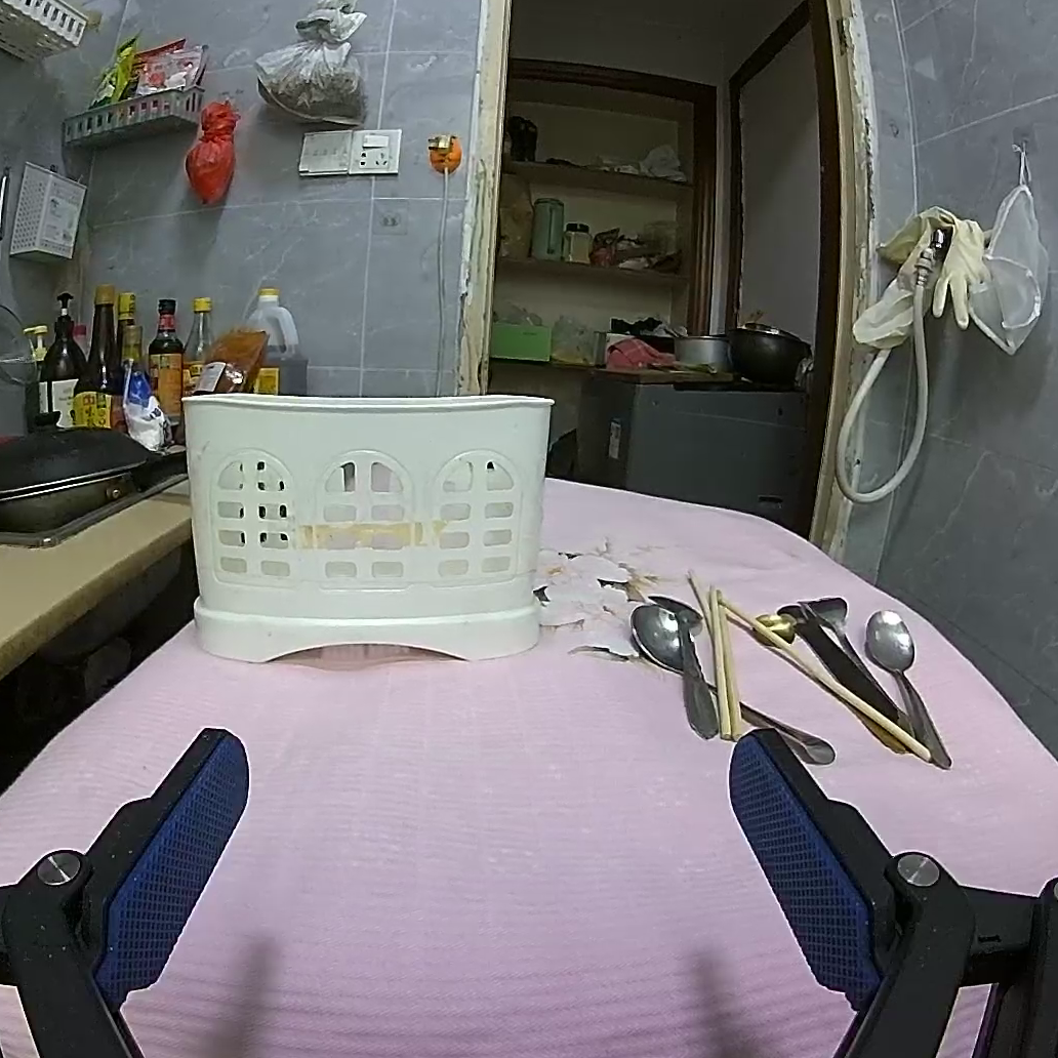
Would you mind estimating how wide the white perforated plastic utensil caddy at column 344, row 521 is? Say it as you would aloud. -> Five inches.
Q: distance between the large silver spoon at column 891, row 646 and the white perforated plastic utensil caddy at column 344, row 521? Say it as you would aloud. -> Twelve inches.
wondering how long the white perforated plastic utensil caddy at column 344, row 521 is
Say it as you would aloud. -> Seven inches.
Say the depth of the white perforated plastic utensil caddy at column 344, row 521. Say it as you would aloud. -> Eleven inches.
